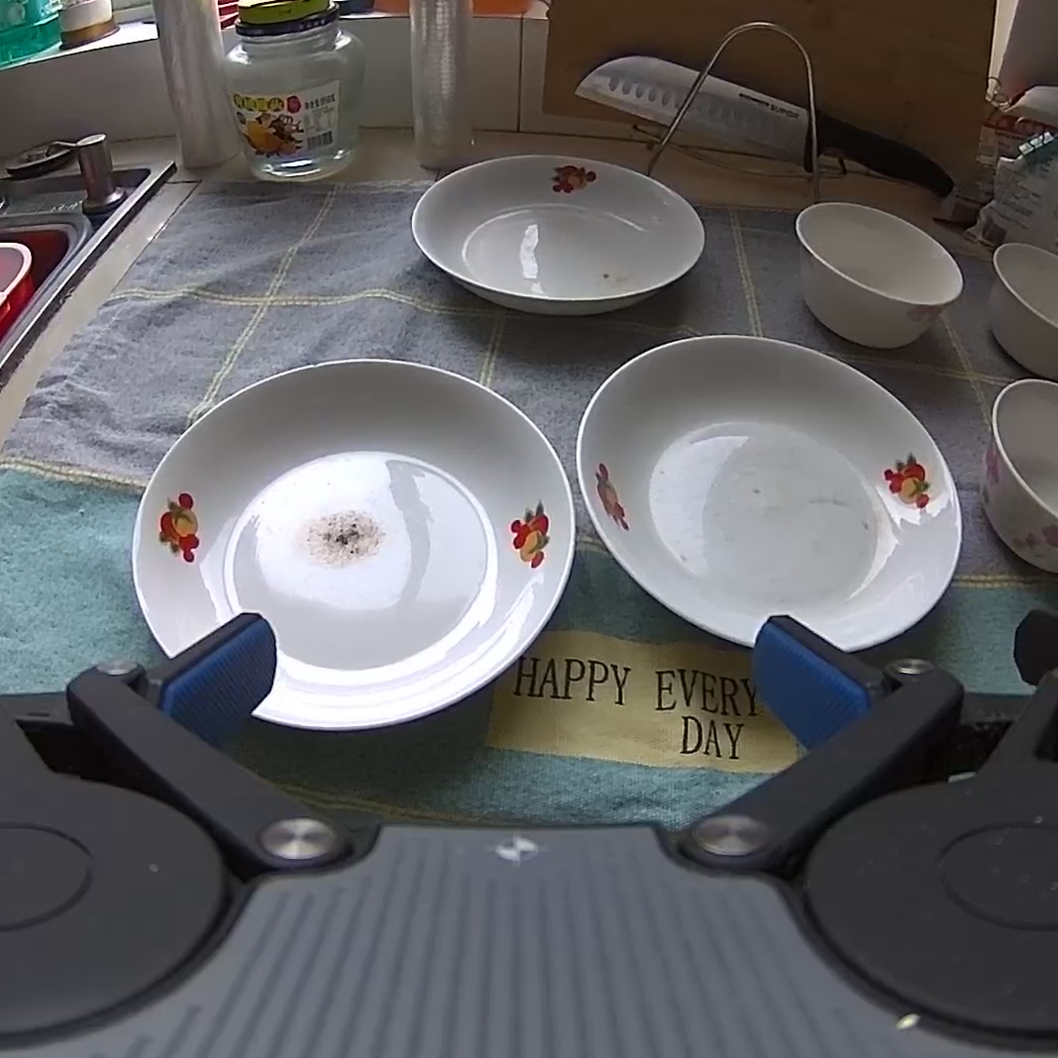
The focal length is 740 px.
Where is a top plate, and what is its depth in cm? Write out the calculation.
Position in the image: (537, 235)
Edges: (412, 225), (703, 244)
Span in the image = √((703 − 412)² + (244 − 225)²) = 292 px
Physical span ≈ 18.3 cm
Depth = focal length × physical span ÷ span in the image = 740 × 18.3 ÷ 292 = 46.4 cm
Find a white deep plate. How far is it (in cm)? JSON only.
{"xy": [388, 512], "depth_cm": 32.7}
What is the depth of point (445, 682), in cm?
26.1
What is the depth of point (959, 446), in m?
0.37
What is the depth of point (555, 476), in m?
0.31
